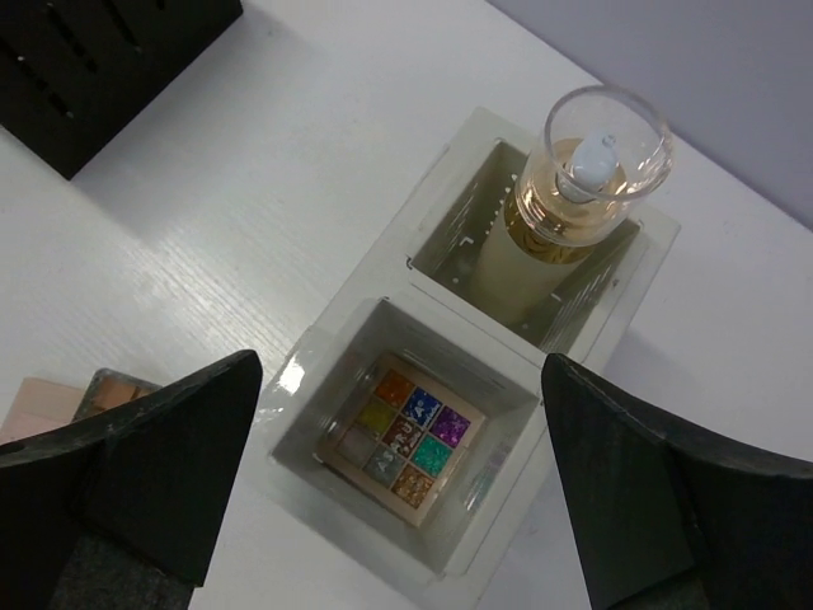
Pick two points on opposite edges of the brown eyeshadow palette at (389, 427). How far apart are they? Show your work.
Physical span: about 6.8 cm
Opposite edges: (355, 404), (452, 472)
Span in the image = sqrt((452 - 355)^2 + (472 - 404)^2) = 118 px
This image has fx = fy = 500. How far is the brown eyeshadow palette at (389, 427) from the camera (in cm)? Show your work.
Depth = focal length * physical span / span in the image = 500 * 6.8 / 118 = 28.8 cm
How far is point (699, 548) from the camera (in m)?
0.067
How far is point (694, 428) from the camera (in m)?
0.090
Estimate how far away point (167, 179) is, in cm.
35.0
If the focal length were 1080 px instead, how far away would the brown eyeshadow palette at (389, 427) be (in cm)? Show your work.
Depth = focal length * physical span / span in the image = 1080 * 6.8 / 118 = 62.2 cm
